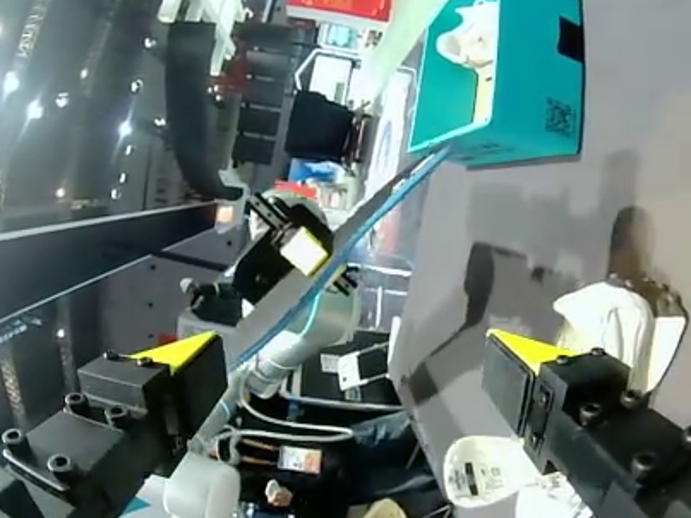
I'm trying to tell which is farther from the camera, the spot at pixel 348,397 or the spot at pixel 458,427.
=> the spot at pixel 348,397
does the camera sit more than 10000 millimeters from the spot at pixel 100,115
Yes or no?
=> no
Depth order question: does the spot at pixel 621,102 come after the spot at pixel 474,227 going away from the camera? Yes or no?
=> no
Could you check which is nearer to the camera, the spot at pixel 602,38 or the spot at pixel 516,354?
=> the spot at pixel 516,354
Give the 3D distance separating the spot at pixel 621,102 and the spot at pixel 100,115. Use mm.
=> 7245 millimeters
